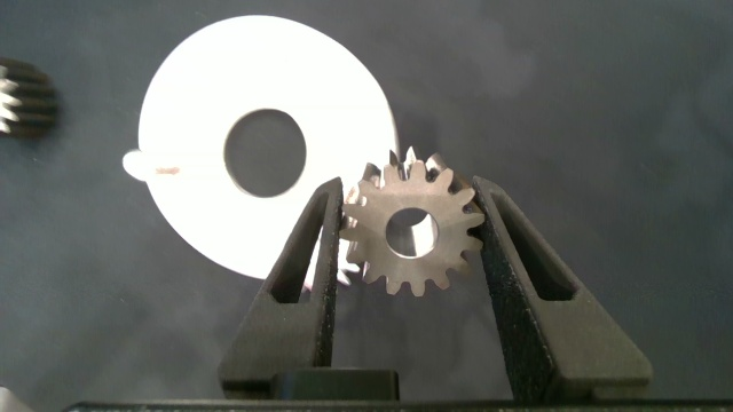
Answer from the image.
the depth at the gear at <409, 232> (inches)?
roughly 4.6 in

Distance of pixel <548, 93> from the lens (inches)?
roughly 7.5 in

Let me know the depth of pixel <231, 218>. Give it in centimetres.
roughly 20.9 cm

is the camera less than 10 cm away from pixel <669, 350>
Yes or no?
no

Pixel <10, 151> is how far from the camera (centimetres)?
roughly 21.6 cm

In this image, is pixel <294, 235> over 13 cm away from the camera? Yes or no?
no

